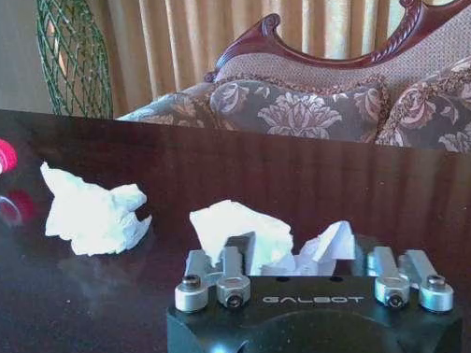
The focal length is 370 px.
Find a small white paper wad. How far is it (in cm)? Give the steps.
Position in the image: (92, 208)
Edge pixels: (81, 254), (98, 185)
Apparent size = √((98 − 81)² + (254 − 185)²) = 71 px
True size ≈ 5.0 cm
Depth = focal length × true size / apparent size = 370 × 5.0 / 71 = 26.1 cm
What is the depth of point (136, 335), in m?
0.193
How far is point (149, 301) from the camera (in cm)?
21.4
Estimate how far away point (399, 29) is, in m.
1.455
